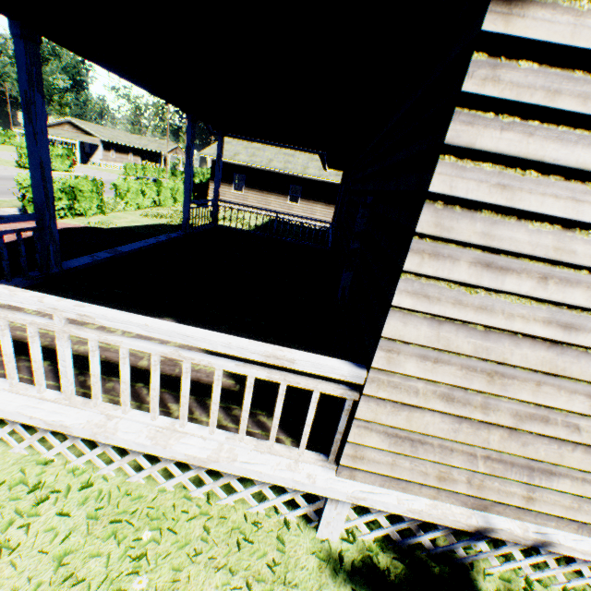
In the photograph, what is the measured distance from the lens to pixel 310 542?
2.67 meters

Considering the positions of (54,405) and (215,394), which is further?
(54,405)

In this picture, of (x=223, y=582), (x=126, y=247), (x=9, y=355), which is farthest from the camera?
(x=126, y=247)

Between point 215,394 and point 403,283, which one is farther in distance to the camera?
point 215,394

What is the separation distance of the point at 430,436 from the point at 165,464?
7.63ft

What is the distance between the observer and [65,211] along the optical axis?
14211 mm

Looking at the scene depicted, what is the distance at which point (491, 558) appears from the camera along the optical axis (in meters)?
2.69

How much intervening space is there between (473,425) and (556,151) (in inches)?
70.2

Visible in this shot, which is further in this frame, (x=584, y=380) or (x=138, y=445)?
(x=138, y=445)

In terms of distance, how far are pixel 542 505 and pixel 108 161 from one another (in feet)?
211

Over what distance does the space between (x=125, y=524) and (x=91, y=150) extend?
205 ft

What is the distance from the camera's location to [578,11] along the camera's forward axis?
52.6 inches

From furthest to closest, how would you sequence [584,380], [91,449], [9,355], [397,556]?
1. [91,449]
2. [397,556]
3. [9,355]
4. [584,380]

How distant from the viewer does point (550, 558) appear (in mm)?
2611

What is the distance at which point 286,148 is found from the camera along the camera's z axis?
11242mm

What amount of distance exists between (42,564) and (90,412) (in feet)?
3.48

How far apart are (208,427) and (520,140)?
116 inches

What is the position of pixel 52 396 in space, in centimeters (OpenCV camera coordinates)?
(-215, 89, 261)

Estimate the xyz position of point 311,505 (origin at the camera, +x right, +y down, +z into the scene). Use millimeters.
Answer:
(148, 1920, 2701)

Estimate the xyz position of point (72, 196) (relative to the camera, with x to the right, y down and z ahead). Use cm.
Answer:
(-1116, -497, 1479)

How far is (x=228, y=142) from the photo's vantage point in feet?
90.8

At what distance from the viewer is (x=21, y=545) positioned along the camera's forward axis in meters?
2.28

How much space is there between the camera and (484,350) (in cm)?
193
